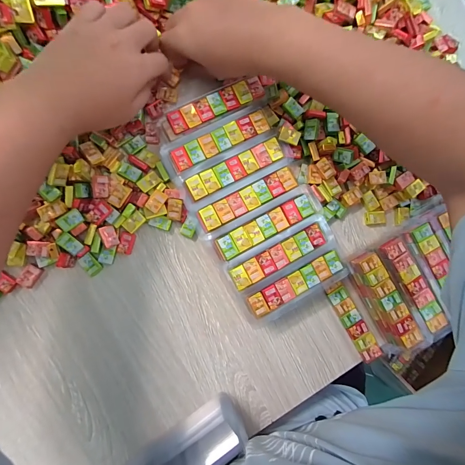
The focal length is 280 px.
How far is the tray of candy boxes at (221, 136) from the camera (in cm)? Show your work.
Opposite edges: (163, 163), (266, 113)
Real span ≈ 14.0 cm
Apparent span = √((266 − 163)² + (163 − 113)²) = 114 px
Distance from the camera = focal length × real span / apparent span = 280 × 14.0 / 114 = 34.4 cm
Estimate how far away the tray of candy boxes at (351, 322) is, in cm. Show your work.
Opposite edges: (332, 285), (375, 359)
Real span ≈ 11.2 cm
Apparent span = √((375 − 332)² + (359 − 285)²) = 86 px
Distance from the camera = focal length × real span / apparent span = 280 × 11.2 / 86 = 36.5 cm
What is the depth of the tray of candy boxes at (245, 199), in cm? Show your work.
Opposite edges: (198, 222), (292, 167)
Real span ≈ 13.4 cm
Apparent span = √((292 − 198)² + (222 − 167)²) = 109 px
Distance from the camera = focal length × real span / apparent span = 280 × 13.4 / 109 = 34.4 cm
